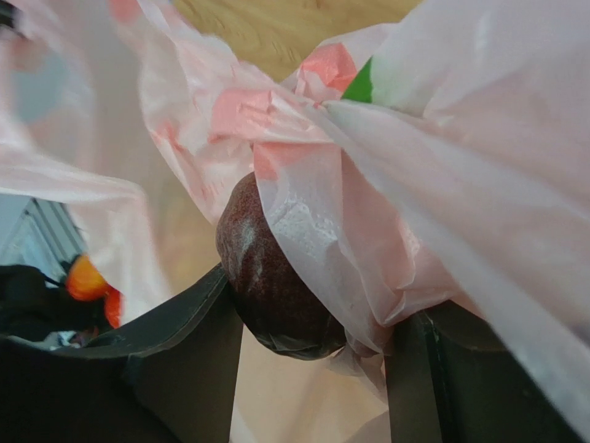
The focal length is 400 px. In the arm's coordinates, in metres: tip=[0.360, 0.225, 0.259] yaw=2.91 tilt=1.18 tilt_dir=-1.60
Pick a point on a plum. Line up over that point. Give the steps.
Plum: at (265, 277)
Where the gripper would land: (308, 265)
Gap right in the image ≈ 0.010 m, after correcting for the viewing angle (in raw pixels, the point is left of the landing spot)
Gap up in the image ≈ -0.009 m
Image right, in the arm's axes = (cos(yaw), sin(yaw)) = (cos(2.91), sin(2.91)) = (-0.973, 0.230)
Image up, in the arm's axes = (-sin(yaw), cos(yaw)) = (-0.230, -0.973)
Move = gap right × image right + gap up × image up = 0.010 × (-0.973, 0.230) + (-0.009) × (-0.230, -0.973) = (-0.008, 0.011) m
New position = tip + move = (0.360, 0.225) + (-0.008, 0.011) = (0.352, 0.236) m
Distance to move = √((-0.008)² + 0.011²) = 0.014 m
Lined up before the move (within 0.02 m)? 0.014 < 0.02, so yes
